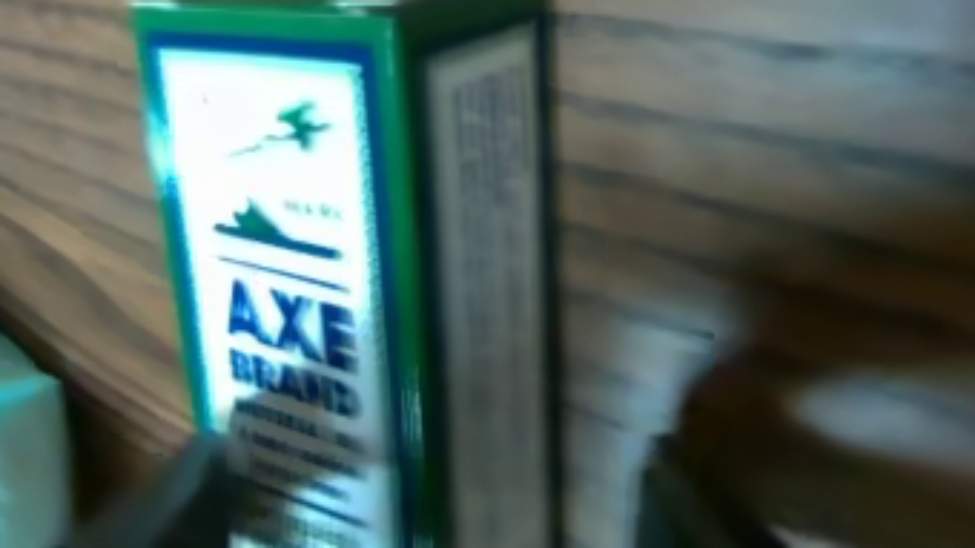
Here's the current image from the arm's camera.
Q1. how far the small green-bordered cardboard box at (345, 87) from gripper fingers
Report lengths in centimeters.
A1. About 4.4 cm straight-line.

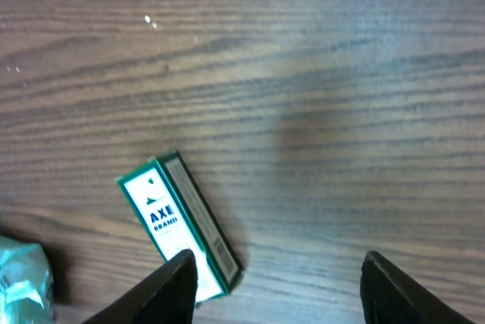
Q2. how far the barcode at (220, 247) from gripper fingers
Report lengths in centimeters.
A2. About 10.6 cm straight-line.

